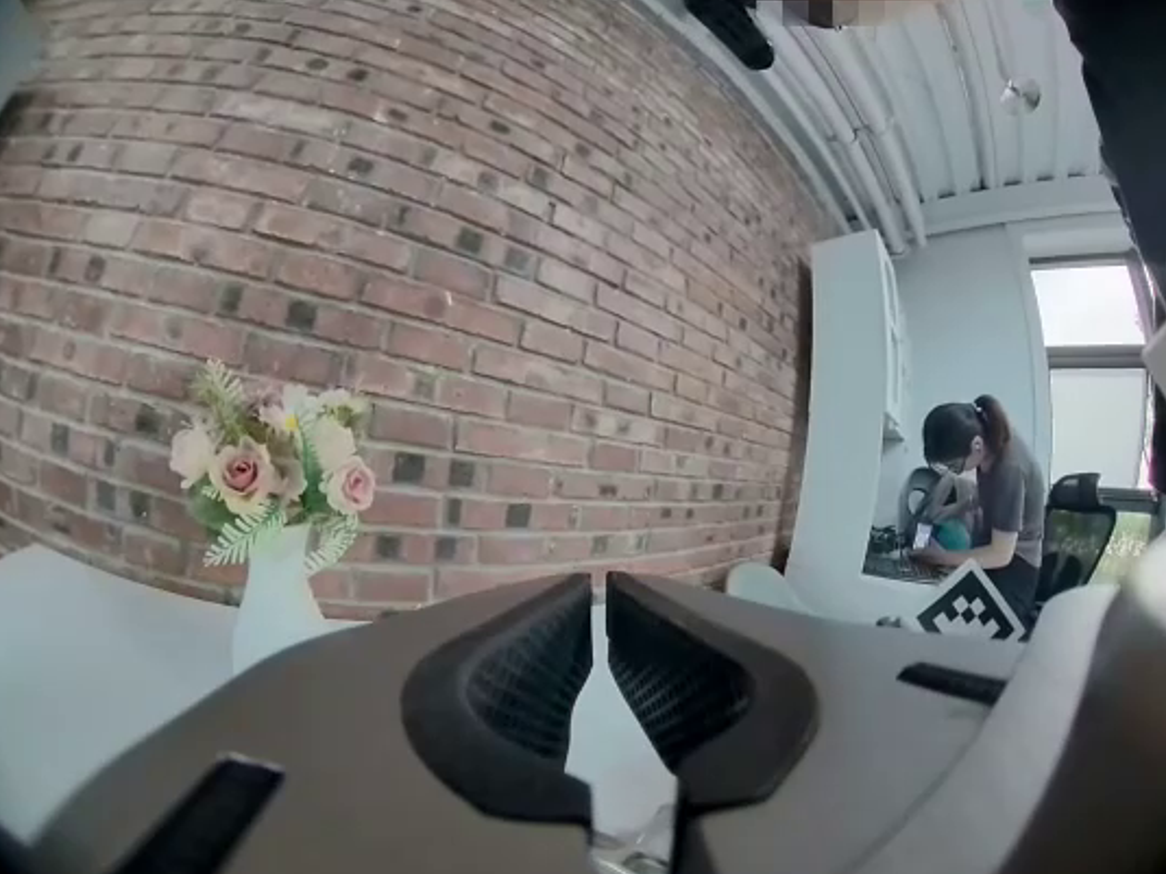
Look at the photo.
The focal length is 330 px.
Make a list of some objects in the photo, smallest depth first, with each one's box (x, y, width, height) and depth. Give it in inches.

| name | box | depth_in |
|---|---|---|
| white chair | [726, 562, 89, 53] | 33.0 |
| white cabinet | [874, 235, 35, 205] | 39.3 |

